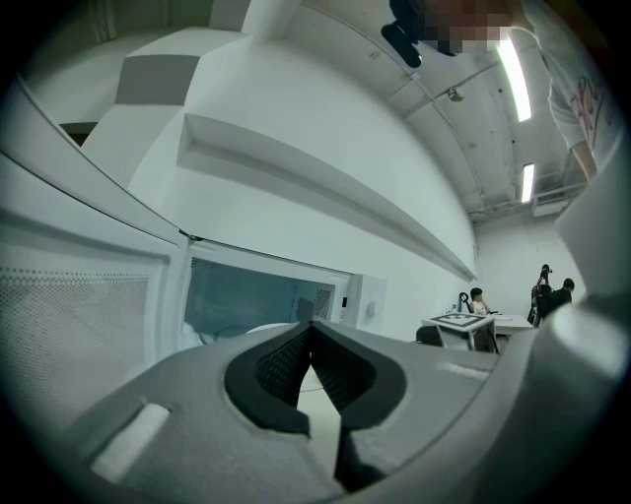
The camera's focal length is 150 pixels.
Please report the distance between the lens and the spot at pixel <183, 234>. 6.6in
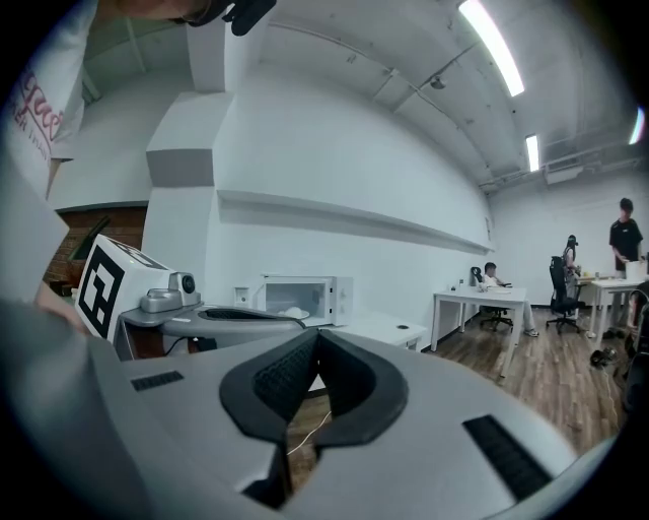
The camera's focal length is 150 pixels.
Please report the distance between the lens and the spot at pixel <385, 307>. 50.9in
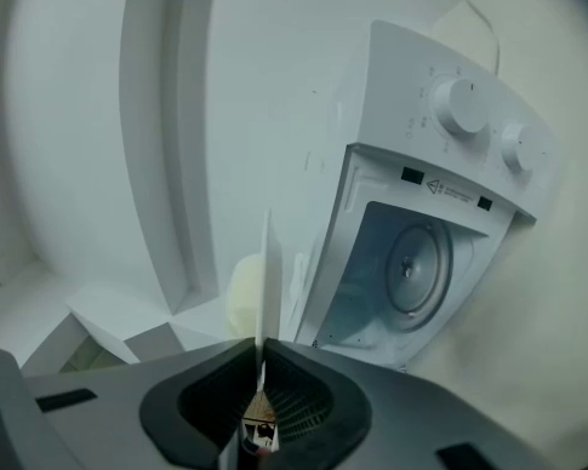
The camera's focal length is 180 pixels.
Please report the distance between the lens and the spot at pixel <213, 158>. 18.9in
